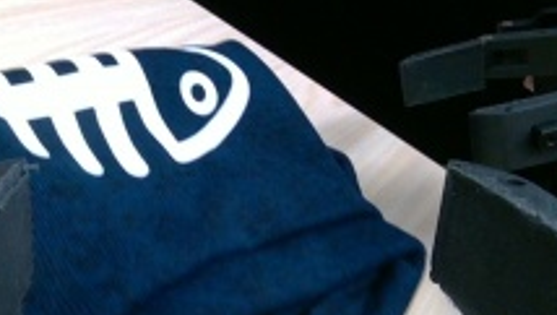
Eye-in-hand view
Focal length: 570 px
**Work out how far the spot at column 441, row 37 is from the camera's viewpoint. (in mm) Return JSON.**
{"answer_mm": 1181}

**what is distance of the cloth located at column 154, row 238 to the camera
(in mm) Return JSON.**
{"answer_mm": 184}

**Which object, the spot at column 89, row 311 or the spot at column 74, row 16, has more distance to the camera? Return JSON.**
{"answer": "spot at column 74, row 16"}

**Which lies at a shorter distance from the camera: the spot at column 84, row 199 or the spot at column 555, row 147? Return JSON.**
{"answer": "spot at column 84, row 199"}

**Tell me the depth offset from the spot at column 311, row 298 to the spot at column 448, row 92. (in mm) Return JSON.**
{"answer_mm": 92}

